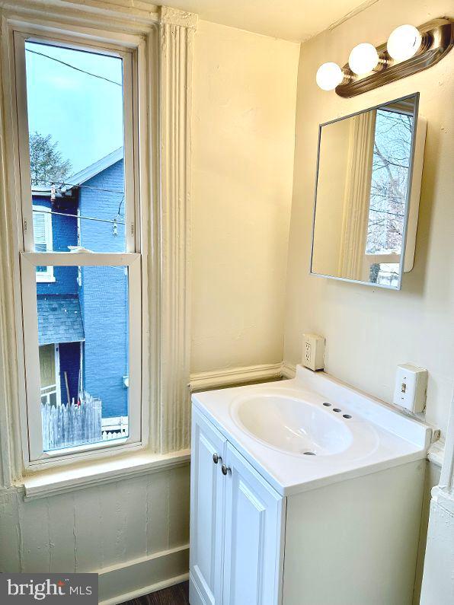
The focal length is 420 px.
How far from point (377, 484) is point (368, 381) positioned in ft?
1.22

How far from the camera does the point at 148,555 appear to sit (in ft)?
5.63

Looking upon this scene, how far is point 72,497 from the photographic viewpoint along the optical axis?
1.55m

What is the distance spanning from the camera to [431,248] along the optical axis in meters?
1.18

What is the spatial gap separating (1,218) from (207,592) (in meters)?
1.44

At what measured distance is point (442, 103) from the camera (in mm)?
1130

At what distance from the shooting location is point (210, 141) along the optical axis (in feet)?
5.28

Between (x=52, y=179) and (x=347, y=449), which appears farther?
(x=52, y=179)

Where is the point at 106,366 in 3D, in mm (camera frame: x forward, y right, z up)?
(1627, -465, -246)

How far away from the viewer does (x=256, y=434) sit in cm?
144

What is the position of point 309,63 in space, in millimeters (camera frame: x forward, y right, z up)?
(1649, 322, 933)

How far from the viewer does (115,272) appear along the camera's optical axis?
1585mm

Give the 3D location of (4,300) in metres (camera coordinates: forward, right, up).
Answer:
(1.40, -0.74, 0.01)

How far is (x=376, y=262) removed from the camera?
4.23ft

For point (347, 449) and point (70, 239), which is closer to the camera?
point (347, 449)

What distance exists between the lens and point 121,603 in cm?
166

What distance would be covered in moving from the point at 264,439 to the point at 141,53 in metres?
1.41

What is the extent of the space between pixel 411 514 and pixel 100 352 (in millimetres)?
1162

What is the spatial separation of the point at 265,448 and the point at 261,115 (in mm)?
1255

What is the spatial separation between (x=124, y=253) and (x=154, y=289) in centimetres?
18

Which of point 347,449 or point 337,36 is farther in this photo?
point 337,36
